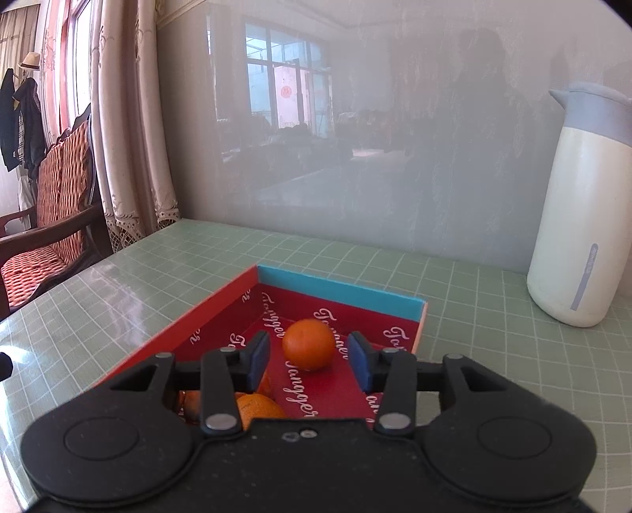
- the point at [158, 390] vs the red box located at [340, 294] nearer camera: The point at [158, 390].
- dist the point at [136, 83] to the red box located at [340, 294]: 68.1 cm.
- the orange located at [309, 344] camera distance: 22.2 cm.
